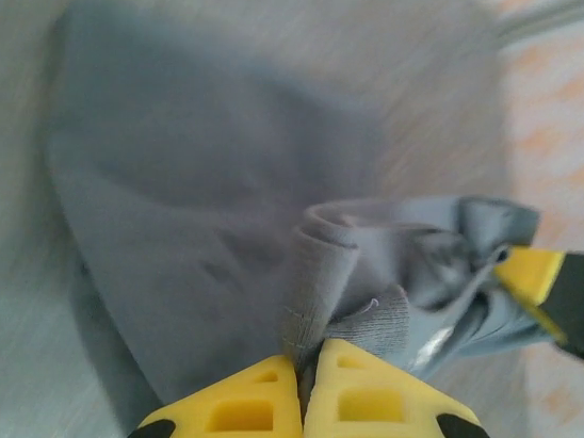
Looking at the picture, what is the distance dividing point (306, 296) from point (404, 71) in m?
0.399

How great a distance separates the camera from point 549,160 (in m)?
0.674

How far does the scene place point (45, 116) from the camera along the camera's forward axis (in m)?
0.192

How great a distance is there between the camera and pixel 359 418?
7.3 cm

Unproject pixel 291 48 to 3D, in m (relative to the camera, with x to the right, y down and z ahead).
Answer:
(0.000, -0.127, 0.310)

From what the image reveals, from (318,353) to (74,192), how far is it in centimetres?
13.2

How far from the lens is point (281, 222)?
0.238 meters

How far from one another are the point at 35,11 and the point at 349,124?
0.203 meters

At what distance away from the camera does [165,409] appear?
0.069 m

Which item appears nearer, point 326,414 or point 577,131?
point 326,414

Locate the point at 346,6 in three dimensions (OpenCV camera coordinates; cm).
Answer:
(4.9, -18.7, 36.4)

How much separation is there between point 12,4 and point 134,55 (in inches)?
2.18

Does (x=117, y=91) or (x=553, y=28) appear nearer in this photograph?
(x=117, y=91)

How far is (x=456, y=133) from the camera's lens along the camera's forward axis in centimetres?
51.3

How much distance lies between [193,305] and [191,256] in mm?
22

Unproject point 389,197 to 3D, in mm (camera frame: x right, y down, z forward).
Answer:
(93, -20, 397)

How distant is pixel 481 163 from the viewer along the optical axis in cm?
56.5

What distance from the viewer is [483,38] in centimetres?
60.1

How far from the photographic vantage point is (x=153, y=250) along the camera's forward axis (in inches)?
7.25

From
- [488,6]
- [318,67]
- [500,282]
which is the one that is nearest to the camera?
[500,282]

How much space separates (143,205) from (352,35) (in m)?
0.267

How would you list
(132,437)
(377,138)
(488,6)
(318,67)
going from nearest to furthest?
(132,437), (318,67), (377,138), (488,6)

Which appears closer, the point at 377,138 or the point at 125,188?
the point at 125,188
